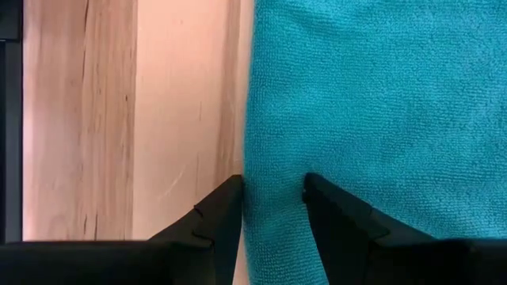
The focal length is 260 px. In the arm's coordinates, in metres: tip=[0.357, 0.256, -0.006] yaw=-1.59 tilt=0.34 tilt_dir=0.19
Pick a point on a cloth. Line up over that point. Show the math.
Cloth: at (377, 104)
Going straight down, the gripper lands at: (277, 187)
Offset right in the image ≈ 0.039 m
Offset up in the image ≈ 0.035 m
Image right, in the arm's axes = (cos(yaw), sin(yaw)) = (cos(-1.59), sin(-1.59)) = (-0.019, -1.000)
Image up, in the arm's axes = (-sin(yaw), cos(yaw)) = (1.000, -0.019)
Move = offset right · image right + offset up · image up = 0.039 · (-0.019, -1.000) + 0.035 · (1.000, -0.019) = (0.034, -0.040) m
Goal = tip + move = (0.357, 0.256) + (0.034, -0.040) = (0.391, 0.216) m
Distance to move = √(0.034² + (-0.040)²) = 0.052 m
Lined up already (within 0.02 m)? 0.052 ≥ 0.02, so no
